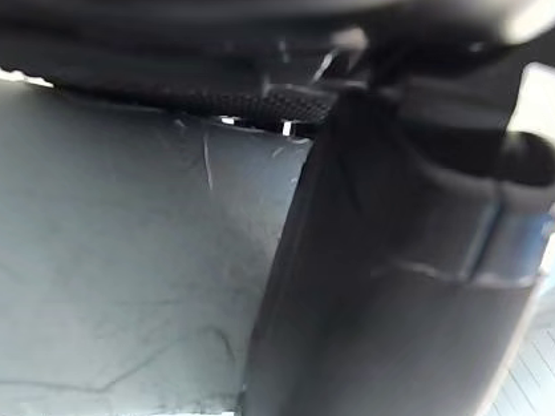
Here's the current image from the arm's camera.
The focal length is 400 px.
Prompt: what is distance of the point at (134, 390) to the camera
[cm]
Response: ~7.7 cm

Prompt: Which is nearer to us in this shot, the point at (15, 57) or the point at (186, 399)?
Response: The point at (15, 57)

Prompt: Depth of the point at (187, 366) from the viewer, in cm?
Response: ~8.0 cm

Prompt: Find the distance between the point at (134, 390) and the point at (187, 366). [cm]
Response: ~1.1 cm

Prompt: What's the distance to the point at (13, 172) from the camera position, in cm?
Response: ~7.5 cm

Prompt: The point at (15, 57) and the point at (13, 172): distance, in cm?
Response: ~2.5 cm

